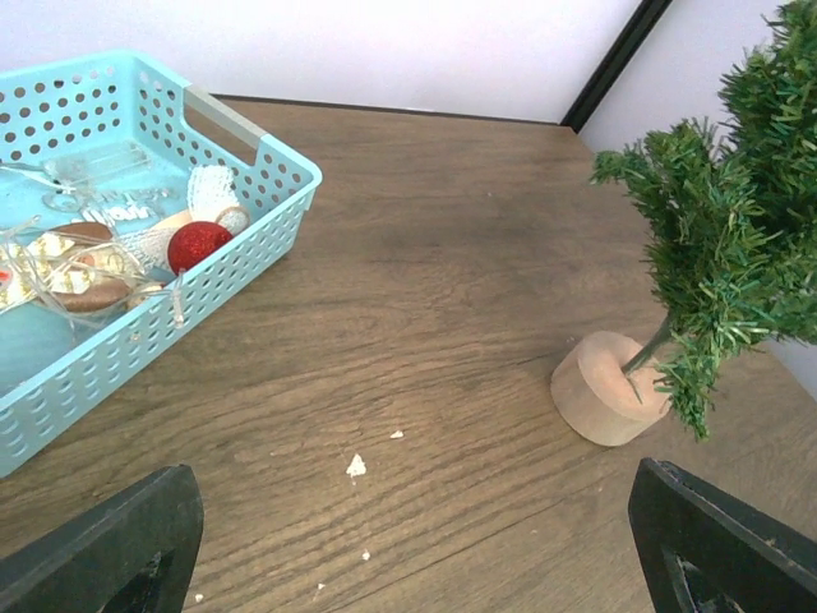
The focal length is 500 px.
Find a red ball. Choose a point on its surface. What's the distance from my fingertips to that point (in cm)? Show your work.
Where the fingertips would meet: pixel (416, 493), depth ≈ 9.5 cm
Red ball: pixel (197, 239), depth ≈ 34.7 cm
Ahead = object depth - fingertip depth = 34.7 - 9.5 = 25.2 cm
Right of the fingertips ≈ -15.1 cm
Down from the fingertips ≈ -8.4 cm
Distance = sqrt(ahead^2 + right^2 + down^2) = sqrt(25.2^2 + (-15.1)^2 + (-8.4)^2) = 30.6 cm
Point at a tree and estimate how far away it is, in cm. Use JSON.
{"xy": [728, 204], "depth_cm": 28.9}
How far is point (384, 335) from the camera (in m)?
0.438
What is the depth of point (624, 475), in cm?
44.1
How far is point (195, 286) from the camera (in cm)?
32.0
